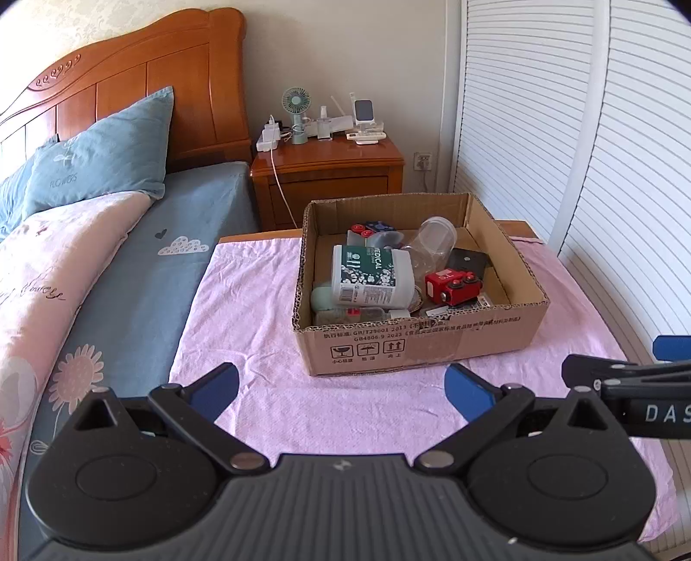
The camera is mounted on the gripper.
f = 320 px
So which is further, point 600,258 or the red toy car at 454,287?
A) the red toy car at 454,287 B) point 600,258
B
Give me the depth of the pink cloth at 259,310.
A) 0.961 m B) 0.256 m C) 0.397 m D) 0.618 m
C
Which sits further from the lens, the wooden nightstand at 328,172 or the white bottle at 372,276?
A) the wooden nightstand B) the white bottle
A
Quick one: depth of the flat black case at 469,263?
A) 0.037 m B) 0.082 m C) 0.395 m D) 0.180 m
C
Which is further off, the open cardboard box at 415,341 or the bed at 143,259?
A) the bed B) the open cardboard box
A
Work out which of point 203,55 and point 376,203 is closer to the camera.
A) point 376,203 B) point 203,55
A
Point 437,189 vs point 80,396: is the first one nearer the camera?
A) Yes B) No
B
